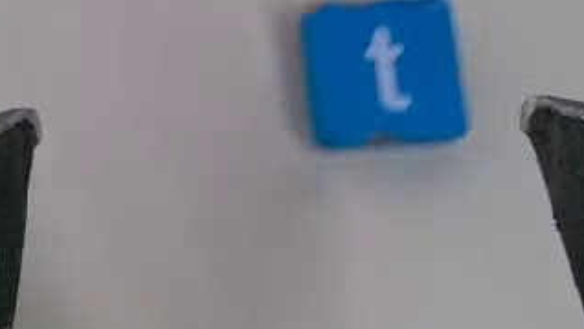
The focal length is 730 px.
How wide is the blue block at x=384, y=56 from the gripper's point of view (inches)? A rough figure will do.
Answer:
1 inch
